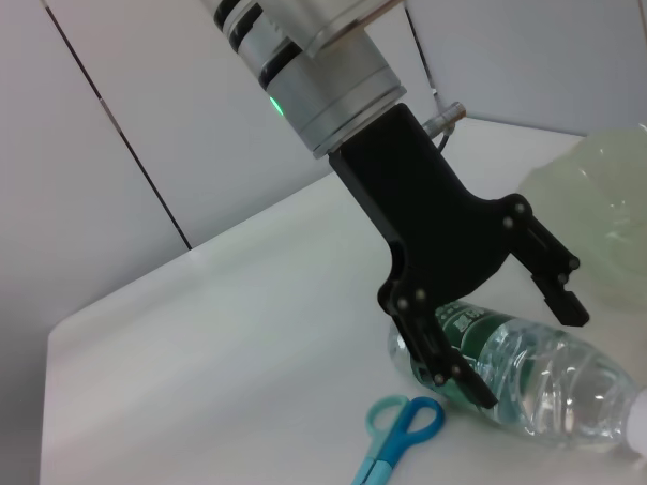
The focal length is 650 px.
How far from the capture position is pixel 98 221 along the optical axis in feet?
2.686

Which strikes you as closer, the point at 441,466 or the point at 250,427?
the point at 441,466

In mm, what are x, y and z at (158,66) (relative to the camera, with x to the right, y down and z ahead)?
(-200, -213, 799)

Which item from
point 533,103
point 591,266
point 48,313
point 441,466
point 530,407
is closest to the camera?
point 530,407

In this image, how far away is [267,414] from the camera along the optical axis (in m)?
0.478

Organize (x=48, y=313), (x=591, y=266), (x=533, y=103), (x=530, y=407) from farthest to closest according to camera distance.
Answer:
(x=48, y=313) → (x=533, y=103) → (x=591, y=266) → (x=530, y=407)

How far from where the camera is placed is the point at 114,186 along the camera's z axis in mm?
819

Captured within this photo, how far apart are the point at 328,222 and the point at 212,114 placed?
0.729 feet

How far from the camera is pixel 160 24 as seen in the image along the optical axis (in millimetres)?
784

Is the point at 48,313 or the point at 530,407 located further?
the point at 48,313

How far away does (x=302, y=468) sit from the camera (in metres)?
0.415

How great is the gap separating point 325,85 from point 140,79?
56.5cm

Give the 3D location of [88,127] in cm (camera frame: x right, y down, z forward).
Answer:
(-28.1, -13.7, 79.0)

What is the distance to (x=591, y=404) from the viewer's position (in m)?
0.298

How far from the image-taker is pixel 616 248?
0.476 meters

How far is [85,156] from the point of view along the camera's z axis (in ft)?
2.609

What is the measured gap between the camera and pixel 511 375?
32.9 cm

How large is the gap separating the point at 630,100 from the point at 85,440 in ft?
1.843

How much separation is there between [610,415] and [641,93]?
0.378 m

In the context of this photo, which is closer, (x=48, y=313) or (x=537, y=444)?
(x=537, y=444)

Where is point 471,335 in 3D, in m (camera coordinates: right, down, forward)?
(0.084, 0.053, 0.365)

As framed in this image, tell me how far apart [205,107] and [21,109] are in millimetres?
209

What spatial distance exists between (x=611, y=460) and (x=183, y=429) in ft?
1.025
